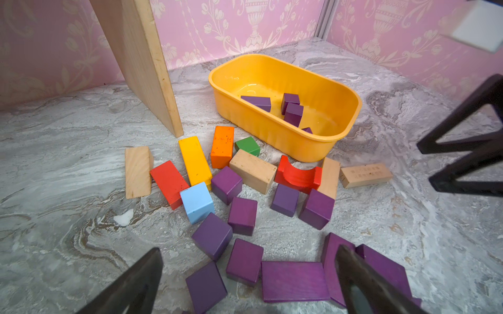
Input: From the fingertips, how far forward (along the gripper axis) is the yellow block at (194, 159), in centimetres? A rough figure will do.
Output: Roughly 16 cm
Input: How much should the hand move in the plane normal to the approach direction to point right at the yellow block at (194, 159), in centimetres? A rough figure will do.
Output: 8 cm to the left / 3 cm down
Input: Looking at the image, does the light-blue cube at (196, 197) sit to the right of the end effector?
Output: No
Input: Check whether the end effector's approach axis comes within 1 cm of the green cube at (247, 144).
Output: No
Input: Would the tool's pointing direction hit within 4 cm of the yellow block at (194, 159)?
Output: No
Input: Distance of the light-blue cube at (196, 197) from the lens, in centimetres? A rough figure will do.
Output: Roughly 20 cm
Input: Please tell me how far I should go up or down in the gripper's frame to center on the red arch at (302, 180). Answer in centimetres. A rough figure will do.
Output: 5 cm down
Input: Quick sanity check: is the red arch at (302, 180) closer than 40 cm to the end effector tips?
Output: Yes
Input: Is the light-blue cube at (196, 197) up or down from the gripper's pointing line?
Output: Down
